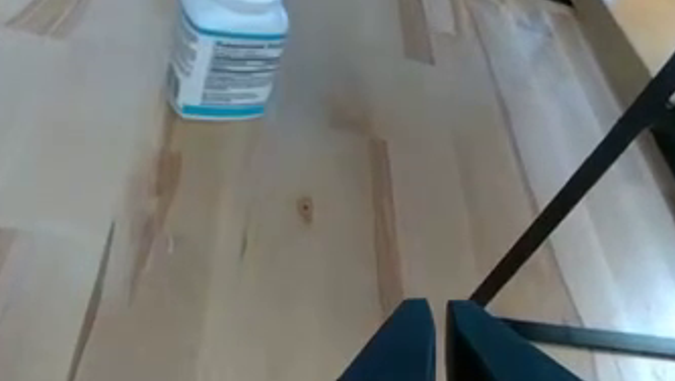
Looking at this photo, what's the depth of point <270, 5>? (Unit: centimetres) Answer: About 31.3 cm from the camera.
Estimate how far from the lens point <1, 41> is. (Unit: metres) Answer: Close to 0.343 m.
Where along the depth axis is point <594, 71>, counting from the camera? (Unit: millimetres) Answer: Close to 538 mm.
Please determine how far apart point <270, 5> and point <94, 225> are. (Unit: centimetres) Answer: Just about 12.6 cm.
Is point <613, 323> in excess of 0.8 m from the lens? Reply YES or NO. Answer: NO
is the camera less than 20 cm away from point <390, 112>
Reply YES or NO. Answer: NO
